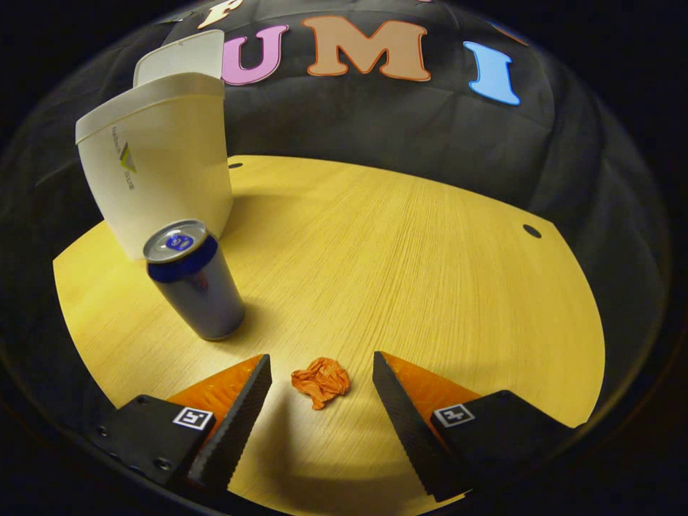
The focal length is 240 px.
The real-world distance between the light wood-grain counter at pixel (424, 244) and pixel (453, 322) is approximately 14.9 cm.
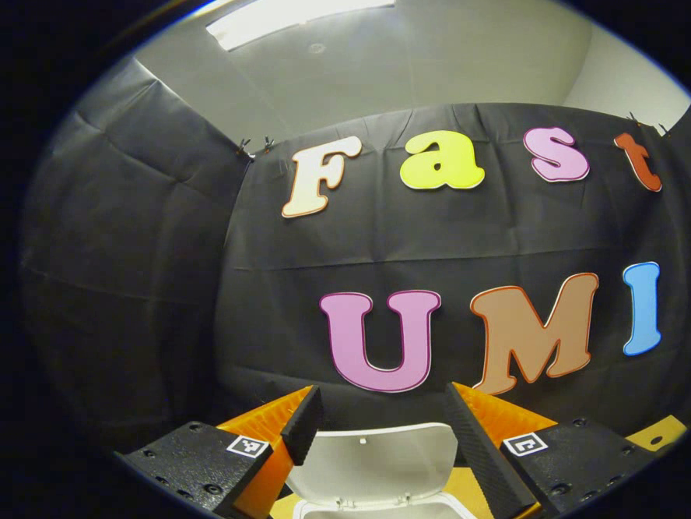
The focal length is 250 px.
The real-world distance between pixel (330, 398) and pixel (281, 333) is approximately 28.9 cm.
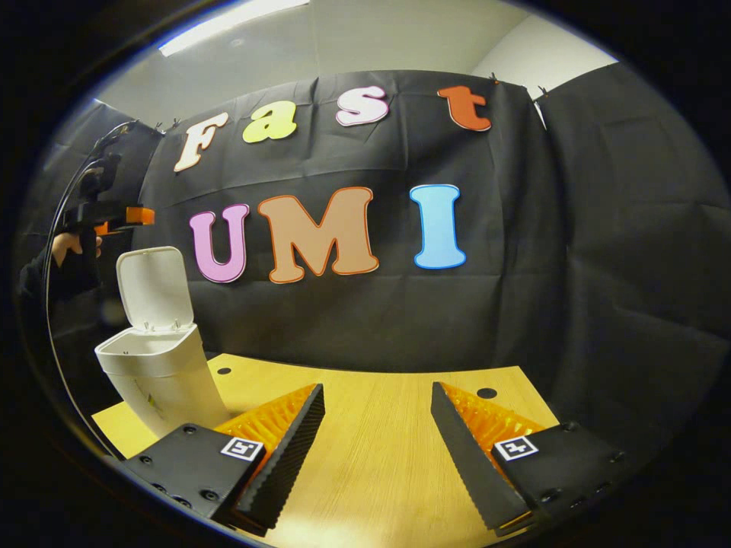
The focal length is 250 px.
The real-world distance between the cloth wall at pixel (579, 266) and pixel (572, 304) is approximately 14.1 cm.
